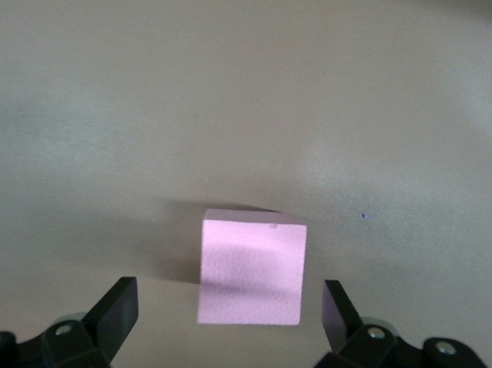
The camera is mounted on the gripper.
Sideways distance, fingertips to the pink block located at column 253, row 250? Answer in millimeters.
right 12 millimeters
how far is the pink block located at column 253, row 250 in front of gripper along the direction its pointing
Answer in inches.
about 0.5 inches
